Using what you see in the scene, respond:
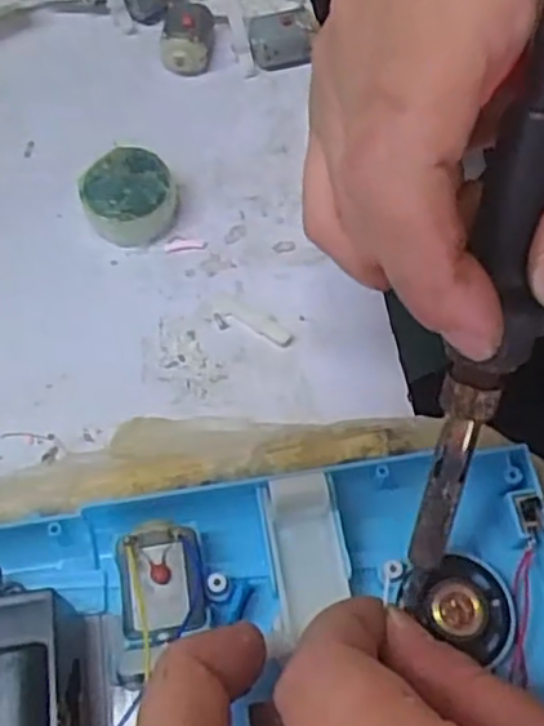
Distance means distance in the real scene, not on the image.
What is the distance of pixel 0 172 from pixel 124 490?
156 millimetres

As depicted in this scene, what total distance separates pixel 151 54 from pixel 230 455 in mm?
197

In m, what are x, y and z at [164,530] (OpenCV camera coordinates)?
(-0.026, 0.041, 0.203)

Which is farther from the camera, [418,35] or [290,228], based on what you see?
[290,228]

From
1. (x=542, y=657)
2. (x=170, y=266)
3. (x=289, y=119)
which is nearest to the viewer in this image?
(x=542, y=657)

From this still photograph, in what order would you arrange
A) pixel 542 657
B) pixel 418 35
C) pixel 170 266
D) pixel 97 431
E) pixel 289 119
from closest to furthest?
pixel 418 35, pixel 542 657, pixel 97 431, pixel 170 266, pixel 289 119

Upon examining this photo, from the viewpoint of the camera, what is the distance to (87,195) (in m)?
0.287

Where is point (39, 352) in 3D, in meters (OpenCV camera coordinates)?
(-0.079, -0.004, 0.279)

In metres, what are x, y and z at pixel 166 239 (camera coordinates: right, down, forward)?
(-0.038, -0.045, 0.298)

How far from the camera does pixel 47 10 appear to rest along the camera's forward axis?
13.55 inches

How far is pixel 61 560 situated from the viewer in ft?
0.708

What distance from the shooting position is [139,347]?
281mm

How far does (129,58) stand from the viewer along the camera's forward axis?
341 millimetres

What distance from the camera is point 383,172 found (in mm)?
149

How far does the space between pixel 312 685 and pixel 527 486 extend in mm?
89

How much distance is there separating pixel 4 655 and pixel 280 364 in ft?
0.445

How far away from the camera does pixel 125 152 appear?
296mm

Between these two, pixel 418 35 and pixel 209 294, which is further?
pixel 209 294

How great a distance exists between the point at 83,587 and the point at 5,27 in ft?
0.800

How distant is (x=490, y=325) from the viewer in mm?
160

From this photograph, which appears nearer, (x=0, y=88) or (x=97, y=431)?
(x=97, y=431)

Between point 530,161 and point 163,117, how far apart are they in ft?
0.645

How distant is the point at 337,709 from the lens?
0.486ft
